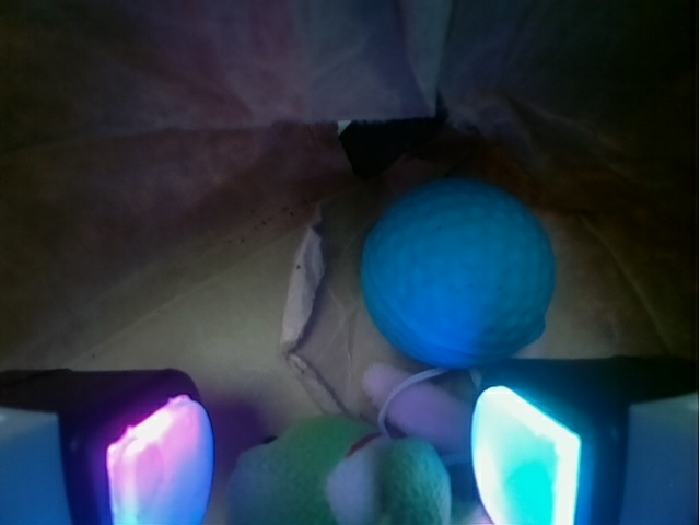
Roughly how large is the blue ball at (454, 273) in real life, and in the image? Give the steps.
True span: about 3.8 cm
Edge pixels: (362, 273), (553, 273)
Span in the image = 553 - 362 = 191 px
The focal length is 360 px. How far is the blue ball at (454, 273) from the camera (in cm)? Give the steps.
Distance = focal length * true span / span in the image = 360 * 3.8 / 191 = 7.2 cm
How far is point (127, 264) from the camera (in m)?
0.098
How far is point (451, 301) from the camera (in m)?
0.066
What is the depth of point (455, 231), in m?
0.067
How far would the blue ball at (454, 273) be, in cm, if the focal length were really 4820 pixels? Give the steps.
Distance = focal length * true span / span in the image = 4820 * 3.8 / 191 = 95.9 cm
